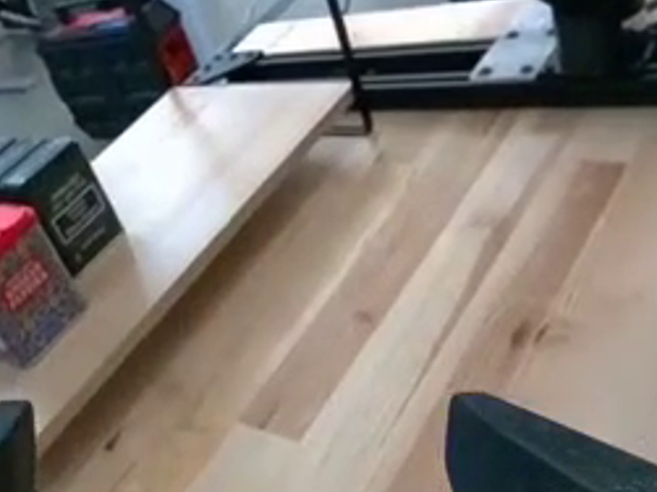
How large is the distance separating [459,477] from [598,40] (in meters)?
0.562

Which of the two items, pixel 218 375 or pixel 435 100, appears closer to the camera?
pixel 218 375

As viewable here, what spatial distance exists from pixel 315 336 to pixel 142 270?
0.126m

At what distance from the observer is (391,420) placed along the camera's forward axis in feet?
1.512

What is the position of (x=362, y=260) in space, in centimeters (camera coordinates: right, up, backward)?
(1.9, -1.0, -57.5)

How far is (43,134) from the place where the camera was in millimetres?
2950

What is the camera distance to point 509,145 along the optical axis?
0.633 m

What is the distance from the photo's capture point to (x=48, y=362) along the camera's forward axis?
50.7 centimetres

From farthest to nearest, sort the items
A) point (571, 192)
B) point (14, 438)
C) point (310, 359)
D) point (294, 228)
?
point (294, 228) > point (571, 192) > point (310, 359) > point (14, 438)

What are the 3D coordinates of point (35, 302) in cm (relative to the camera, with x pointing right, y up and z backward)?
(-18.2, -3.5, -50.3)

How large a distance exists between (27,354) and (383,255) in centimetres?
24.0

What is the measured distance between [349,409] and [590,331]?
0.131 m

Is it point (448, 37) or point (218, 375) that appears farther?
point (448, 37)

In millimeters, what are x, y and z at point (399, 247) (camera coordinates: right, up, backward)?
(43, -1, -577)

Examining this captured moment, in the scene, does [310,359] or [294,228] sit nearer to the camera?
[310,359]

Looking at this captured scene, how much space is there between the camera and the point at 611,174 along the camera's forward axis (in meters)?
0.576

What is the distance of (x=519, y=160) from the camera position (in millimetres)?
614

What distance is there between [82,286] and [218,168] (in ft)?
0.463

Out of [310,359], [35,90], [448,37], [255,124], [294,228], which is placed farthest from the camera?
[35,90]

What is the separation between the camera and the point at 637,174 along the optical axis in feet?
1.864

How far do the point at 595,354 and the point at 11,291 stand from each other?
1.065 ft

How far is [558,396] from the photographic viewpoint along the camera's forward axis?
0.445 m

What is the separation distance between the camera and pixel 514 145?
63.1 cm
